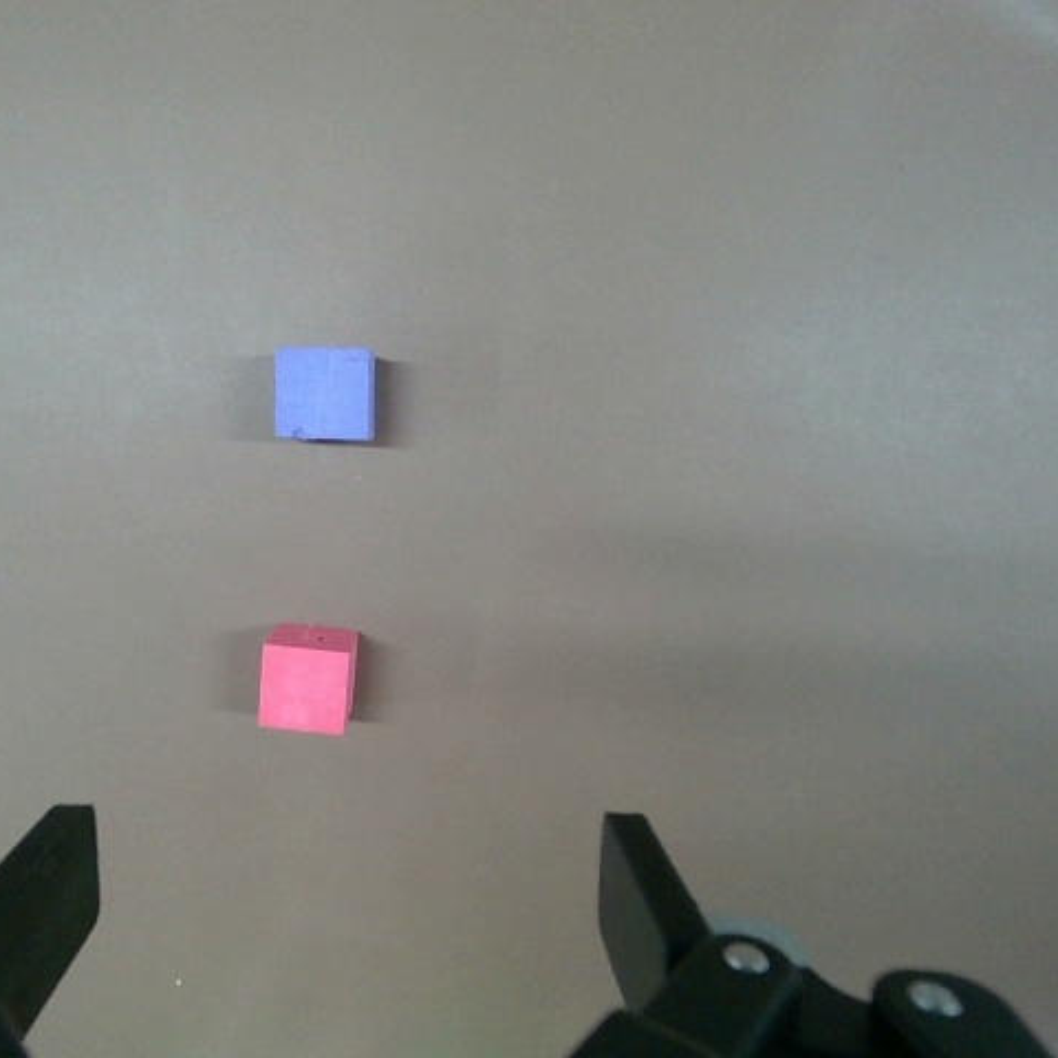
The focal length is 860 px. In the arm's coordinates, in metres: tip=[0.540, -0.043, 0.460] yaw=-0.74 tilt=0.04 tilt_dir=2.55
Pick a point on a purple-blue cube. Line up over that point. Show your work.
Purple-blue cube: at (329, 393)
Where the gripper would land: (413, 563)
Error right in the picture ~ -0.050 m
Error up in the picture ~ 0.121 m
Picture right, in the arm's axes = (cos(yaw), sin(yaw)) = (cos(-0.74), sin(-0.74)) = (0.738, -0.674)
Picture up, in the arm's axes = (-sin(yaw), cos(yaw)) = (0.674, 0.738)
Move = error right * picture right + error up * picture up = -0.050 * (0.738, -0.674) + 0.121 * (0.674, 0.738) = (0.045, 0.123) m
New position = tip + move = (0.540, -0.043) + (0.045, 0.123) = (0.585, 0.080) m
Length of the move = sqrt(0.045**2 + 0.123**2) = 0.131 m
Lined up to begin with (within 0.02 m)? 0.131 >= 0.02, so no
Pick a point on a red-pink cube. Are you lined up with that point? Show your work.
Red-pink cube: at (305, 677)
Where the gripper would land: (413, 563)
Error right in the picture ~ -0.074 m
Error up in the picture ~ -0.070 m
Picture right, in the arm's axes = (cos(yaw), sin(yaw)) = (cos(-0.74), sin(-0.74)) = (0.738, -0.674)
Picture up, in the arm's axes = (-sin(yaw), cos(yaw)) = (0.674, 0.738)
Move = error right * picture right + error up * picture up = -0.074 * (0.738, -0.674) + (-0.070) * (0.674, 0.738) = (-0.102, -0.002) m
New position = tip + move = (0.540, -0.043) + (-0.102, -0.002) = (0.438, -0.045) m
Length of the move = sqrt((-0.102)**2 + (-0.002)**2) = 0.102 m
Lined up (within 0.02 m)? 0.102 >= 0.02, so no
